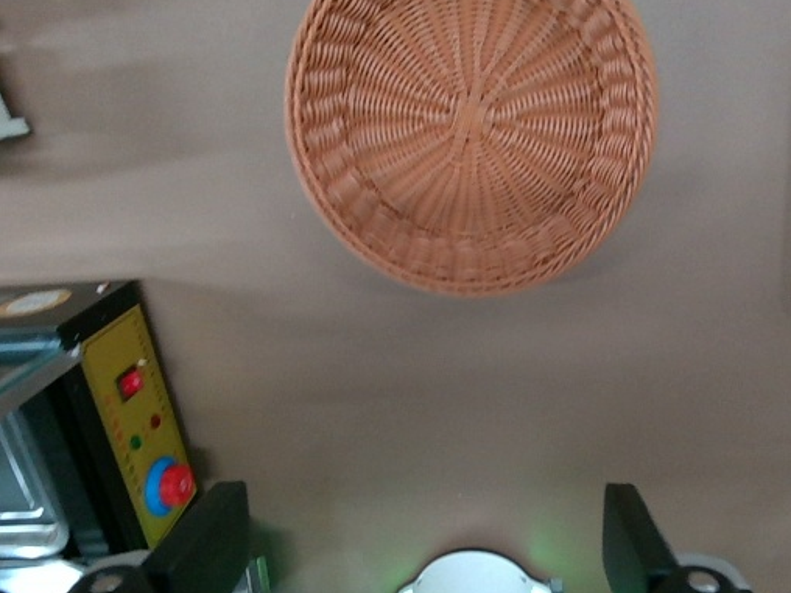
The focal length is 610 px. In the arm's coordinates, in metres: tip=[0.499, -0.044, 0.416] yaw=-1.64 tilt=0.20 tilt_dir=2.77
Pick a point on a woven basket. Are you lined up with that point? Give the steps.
Woven basket: pixel (469, 87)
Going straight down, the gripper lands at: (486, 199)
Offset right in the picture ≈ -0.014 m
Offset up in the picture ≈ 0.095 m
Picture right, in the arm's axes = (cos(yaw), sin(yaw)) = (cos(-1.64), sin(-1.64)) = (-0.069, -0.998)
Picture up, in the arm's axes = (-sin(yaw), cos(yaw)) = (0.998, -0.069)
Move = offset right × picture right + offset up × picture up = -0.014 × (-0.069, -0.998) + 0.095 × (0.998, -0.069) = (0.096, 0.007) m
Target = tip + move = (0.499, -0.044) + (0.096, 0.007) = (0.595, -0.037) m
Length of the move = √(0.096² + 0.007²) = 0.096 m
Lined up (within 0.02 m)? 0.096 ≥ 0.02, so no
